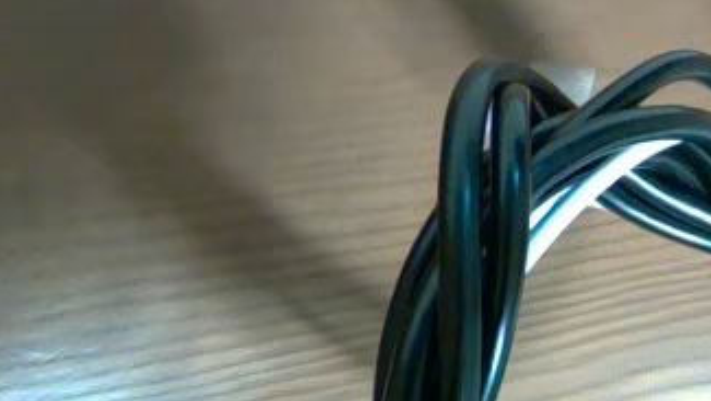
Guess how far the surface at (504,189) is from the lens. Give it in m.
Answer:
Approximately 0.085 m.
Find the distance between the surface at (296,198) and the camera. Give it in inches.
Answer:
Approximately 7.1 in.
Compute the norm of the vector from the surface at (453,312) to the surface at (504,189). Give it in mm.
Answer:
Approximately 17 mm.
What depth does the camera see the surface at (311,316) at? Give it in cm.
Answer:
Approximately 18.1 cm.
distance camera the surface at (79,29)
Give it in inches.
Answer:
Approximately 6.2 in.
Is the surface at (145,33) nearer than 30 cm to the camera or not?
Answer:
Yes.
